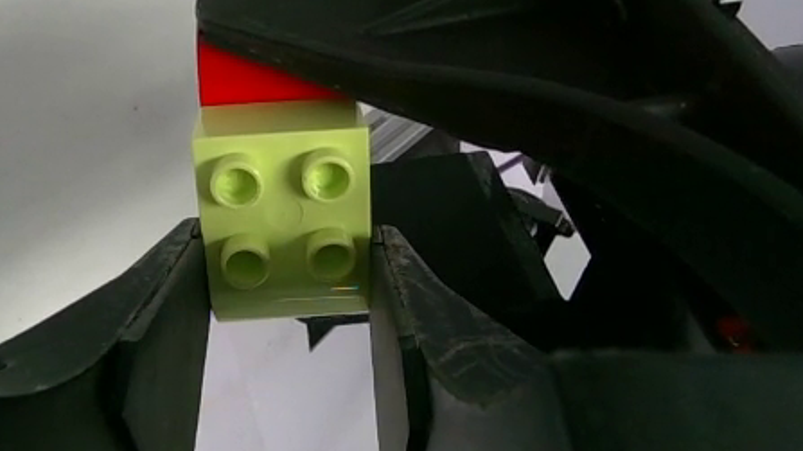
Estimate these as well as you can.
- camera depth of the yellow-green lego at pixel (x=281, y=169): 5.1 inches
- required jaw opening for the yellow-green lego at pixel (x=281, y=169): 1.3 inches
